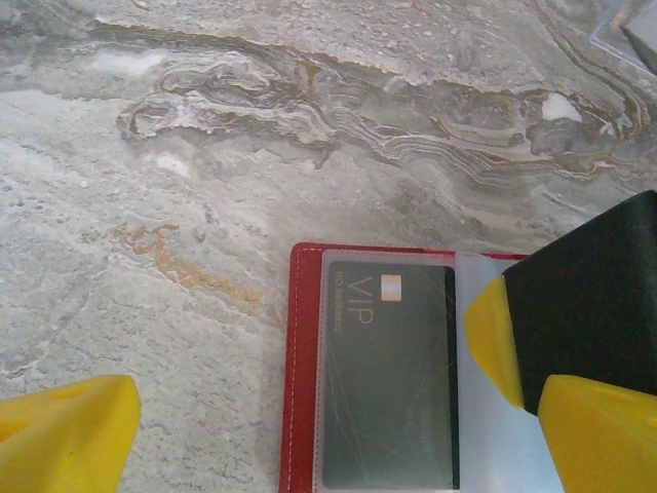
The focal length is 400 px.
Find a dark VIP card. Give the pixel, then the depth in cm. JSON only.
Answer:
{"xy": [390, 380], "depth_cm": 16.4}

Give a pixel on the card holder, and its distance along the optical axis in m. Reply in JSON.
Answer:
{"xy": [302, 359], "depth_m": 0.165}

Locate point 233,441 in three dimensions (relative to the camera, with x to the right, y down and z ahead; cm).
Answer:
(-3.9, 7.5, 15.5)

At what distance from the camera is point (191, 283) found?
173mm

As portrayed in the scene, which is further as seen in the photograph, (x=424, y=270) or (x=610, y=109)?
(x=610, y=109)

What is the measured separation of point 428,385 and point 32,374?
0.518 feet

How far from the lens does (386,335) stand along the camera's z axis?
169 mm

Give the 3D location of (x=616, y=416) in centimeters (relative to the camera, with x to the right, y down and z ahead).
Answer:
(4.9, 3.0, 6.9)

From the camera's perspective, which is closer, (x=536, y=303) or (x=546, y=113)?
(x=536, y=303)

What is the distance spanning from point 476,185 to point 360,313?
8.6 centimetres

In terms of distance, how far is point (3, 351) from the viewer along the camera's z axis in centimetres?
15.9

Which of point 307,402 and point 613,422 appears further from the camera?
point 307,402

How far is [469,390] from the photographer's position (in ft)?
0.532

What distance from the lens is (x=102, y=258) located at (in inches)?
6.82

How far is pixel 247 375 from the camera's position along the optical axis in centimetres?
16.3

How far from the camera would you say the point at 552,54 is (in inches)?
8.88

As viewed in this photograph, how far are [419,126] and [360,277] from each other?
0.086 metres

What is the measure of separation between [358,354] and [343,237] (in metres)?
0.052

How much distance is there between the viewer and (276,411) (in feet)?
0.524
